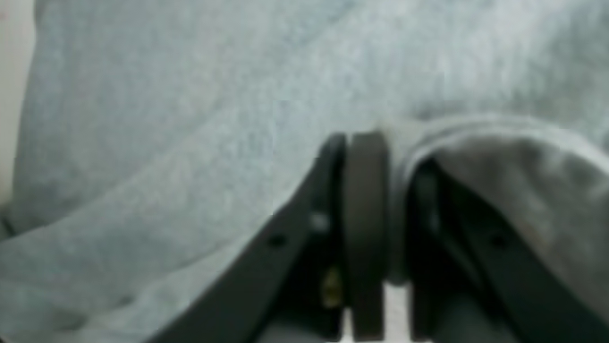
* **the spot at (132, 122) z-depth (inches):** 15.9
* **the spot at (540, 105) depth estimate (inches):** 7.1
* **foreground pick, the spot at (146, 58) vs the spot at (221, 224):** spot at (221, 224)
